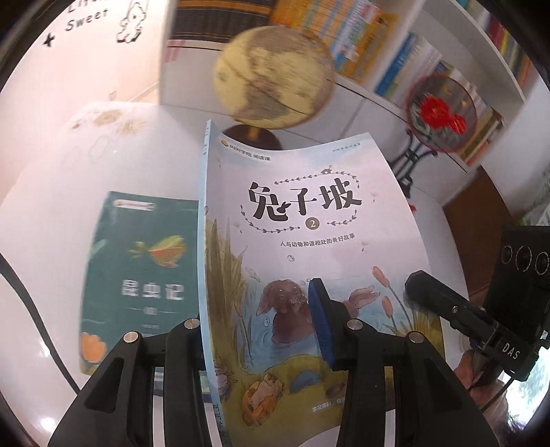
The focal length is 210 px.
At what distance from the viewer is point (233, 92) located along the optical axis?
0.236 meters

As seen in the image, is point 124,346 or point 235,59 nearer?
point 124,346

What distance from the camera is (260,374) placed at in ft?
0.286

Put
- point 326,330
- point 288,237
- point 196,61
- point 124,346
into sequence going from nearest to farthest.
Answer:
1. point 124,346
2. point 326,330
3. point 288,237
4. point 196,61

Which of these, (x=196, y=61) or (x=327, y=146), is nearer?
(x=327, y=146)

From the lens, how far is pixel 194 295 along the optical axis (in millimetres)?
183

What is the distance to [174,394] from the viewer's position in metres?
0.042

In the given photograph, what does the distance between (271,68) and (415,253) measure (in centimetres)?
24.9

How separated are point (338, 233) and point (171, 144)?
0.356 metres

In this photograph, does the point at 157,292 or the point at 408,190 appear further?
the point at 408,190

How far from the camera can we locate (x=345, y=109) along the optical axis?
0.408m

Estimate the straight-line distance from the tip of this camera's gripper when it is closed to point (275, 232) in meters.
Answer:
0.033

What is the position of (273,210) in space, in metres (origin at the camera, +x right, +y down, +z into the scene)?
(0.000, -0.013, 0.142)

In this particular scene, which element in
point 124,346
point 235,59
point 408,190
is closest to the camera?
point 124,346

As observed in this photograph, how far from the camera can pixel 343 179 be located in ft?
0.515

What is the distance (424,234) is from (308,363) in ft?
1.684

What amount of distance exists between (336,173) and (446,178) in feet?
2.054

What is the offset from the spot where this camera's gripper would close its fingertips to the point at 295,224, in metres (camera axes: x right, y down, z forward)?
(0.016, -0.039, 0.011)

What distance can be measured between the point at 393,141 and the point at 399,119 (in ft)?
0.221

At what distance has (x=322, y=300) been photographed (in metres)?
0.095

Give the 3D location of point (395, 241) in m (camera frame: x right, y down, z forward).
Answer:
(0.083, 0.008, 0.125)

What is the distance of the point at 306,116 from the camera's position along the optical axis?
0.292m

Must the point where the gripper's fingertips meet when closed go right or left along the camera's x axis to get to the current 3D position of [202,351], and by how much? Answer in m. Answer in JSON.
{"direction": "left", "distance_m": 0.026}

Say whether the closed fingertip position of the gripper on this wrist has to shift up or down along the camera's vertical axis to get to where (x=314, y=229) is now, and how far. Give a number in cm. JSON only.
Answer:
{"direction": "up", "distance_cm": 3.5}

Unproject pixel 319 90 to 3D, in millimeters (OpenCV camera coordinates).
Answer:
(66, -197, 248)

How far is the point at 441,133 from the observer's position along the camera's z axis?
341 millimetres

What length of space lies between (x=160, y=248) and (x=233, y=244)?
0.125 m
